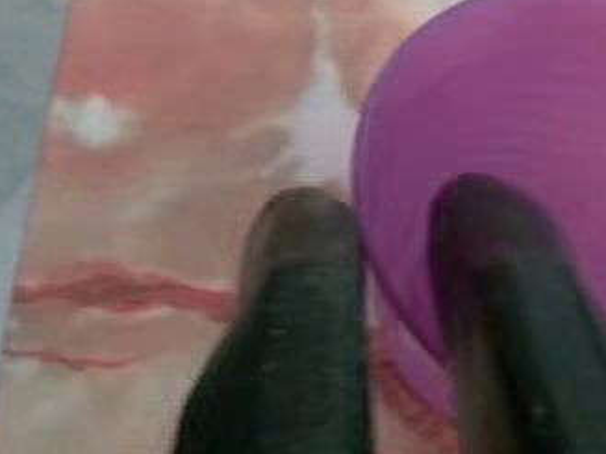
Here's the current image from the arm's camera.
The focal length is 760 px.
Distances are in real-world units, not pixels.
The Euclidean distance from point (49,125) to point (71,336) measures 6.2 centimetres.
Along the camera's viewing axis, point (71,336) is 19.0 centimetres out.
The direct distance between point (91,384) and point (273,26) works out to 11.2 centimetres.
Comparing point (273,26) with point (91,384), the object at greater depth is point (273,26).
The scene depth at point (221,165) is 20.5 centimetres.
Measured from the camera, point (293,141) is 20.7 centimetres away.
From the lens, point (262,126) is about 20.9 centimetres away.
